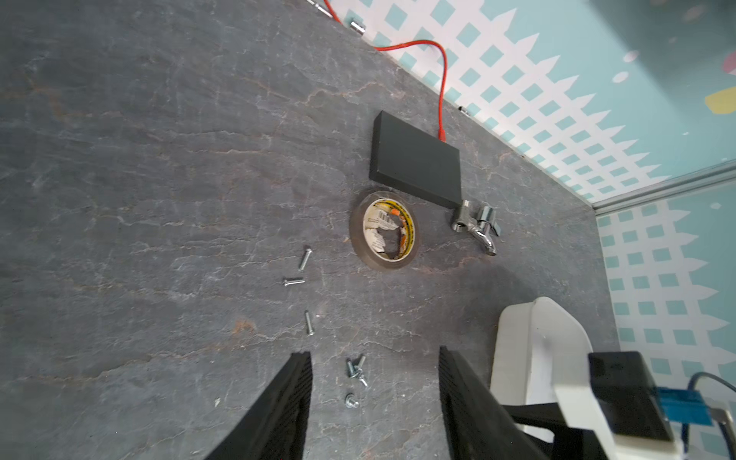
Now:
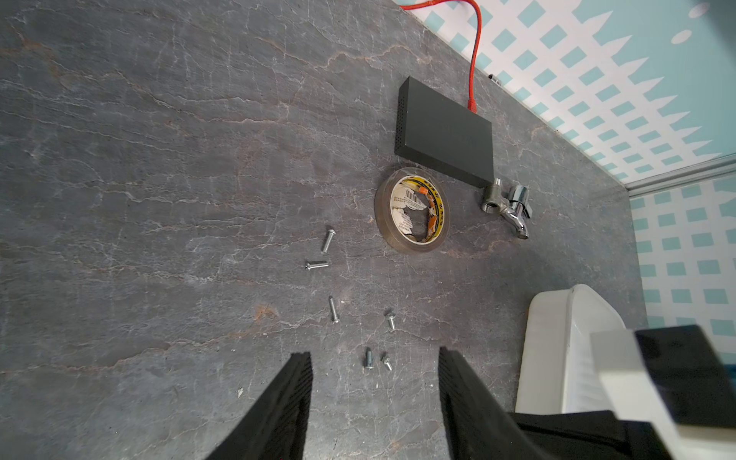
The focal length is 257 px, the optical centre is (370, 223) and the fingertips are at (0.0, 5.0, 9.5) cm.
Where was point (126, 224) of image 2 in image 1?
[116, 245]
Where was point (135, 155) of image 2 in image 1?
[128, 183]
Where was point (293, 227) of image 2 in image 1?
[272, 247]
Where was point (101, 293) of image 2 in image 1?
[89, 309]
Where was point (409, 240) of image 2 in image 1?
[381, 258]
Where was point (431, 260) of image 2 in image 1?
[403, 276]
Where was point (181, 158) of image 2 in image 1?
[170, 185]
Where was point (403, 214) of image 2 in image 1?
[376, 234]
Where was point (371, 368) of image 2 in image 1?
[344, 379]
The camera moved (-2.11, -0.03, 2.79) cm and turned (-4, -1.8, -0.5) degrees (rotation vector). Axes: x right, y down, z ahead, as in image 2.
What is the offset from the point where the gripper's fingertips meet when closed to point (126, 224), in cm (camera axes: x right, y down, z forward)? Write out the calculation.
In image 1: (116, 245)
Lens distortion: small
With the camera's turn undone = (116, 245) rotated by (4, 1.8, 0.5) degrees = (132, 225)
Disparity in x = 132 − 126 = 6 px, too small to triangulate
Estimated depth ≈ 19.7 cm
Right of the camera = (x − centre x) × depth / focal length = (126 − 370) × 19.7 / 257 = -18.7 cm
Down from the camera = (y − centre y) × depth / focal length = (224 − 223) × 19.7 / 257 = 0.1 cm
From the fingertips = (right, down, depth) − fingertips = (-18.7, 0.1, 19.7) − (0.0, 5.0, 9.5) = (-18.7, -4.9, 10.2) cm
Is that point where the fingertips would close? no
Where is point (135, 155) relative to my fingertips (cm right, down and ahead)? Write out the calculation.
In image 1: (128, 183)
Lens distortion: small
With the camera's turn undone = (128, 183) rotated by (4, 1.8, 0.5) degrees = (140, 164)
Disparity in y = 164 − 155 = 9 px, too small to triangulate
Estimated depth ≈ 20.9 cm
Right of the camera ≈ -19.2 cm
Down from the camera ≈ -5.2 cm
From the fingertips = (right, down, depth) − fingertips = (-19.2, -5.2, 20.9) − (0.0, 5.0, 9.5) = (-19.2, -10.2, 11.4) cm
Is that point where the fingertips would close? no
